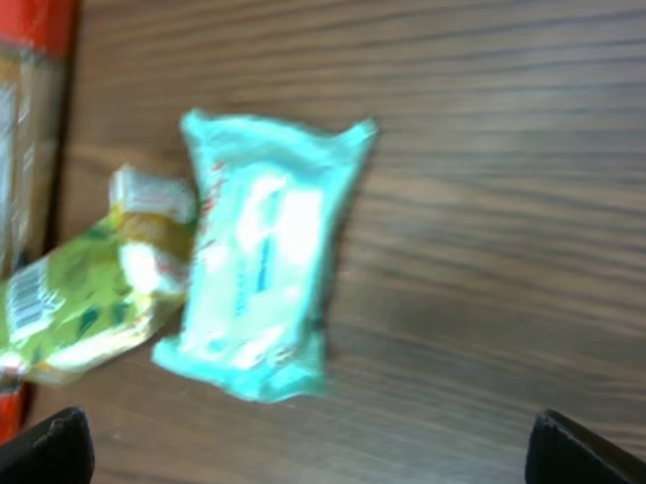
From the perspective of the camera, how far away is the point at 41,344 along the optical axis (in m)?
0.23

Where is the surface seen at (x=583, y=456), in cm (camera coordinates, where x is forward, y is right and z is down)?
(7.7, 3.9, 3.2)

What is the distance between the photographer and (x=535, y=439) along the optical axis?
0.305 feet

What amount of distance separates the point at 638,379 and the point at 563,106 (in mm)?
111

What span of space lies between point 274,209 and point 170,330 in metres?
0.10

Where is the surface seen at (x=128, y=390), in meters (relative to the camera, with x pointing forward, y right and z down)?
(0.279, -0.109, 0.083)

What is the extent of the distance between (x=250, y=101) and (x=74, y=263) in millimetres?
112

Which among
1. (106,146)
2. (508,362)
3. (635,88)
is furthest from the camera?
(106,146)

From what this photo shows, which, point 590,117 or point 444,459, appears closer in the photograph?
point 590,117

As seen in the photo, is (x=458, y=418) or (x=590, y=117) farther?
(x=458, y=418)

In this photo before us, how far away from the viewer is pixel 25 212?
261mm

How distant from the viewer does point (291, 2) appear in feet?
0.76

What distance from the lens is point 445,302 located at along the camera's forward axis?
221 mm

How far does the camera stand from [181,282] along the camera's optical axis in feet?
0.71

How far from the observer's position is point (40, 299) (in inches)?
9.04

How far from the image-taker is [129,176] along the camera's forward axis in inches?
8.40

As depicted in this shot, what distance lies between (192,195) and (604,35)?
17.9 cm

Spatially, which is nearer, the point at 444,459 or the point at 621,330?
the point at 621,330

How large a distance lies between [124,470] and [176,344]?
0.365ft

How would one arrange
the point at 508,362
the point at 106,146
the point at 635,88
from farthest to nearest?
the point at 106,146
the point at 508,362
the point at 635,88

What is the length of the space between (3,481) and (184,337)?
6.01 inches

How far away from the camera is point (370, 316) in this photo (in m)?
0.23

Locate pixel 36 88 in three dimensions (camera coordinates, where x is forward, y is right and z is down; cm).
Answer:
(25.2, -14.5, -7.7)
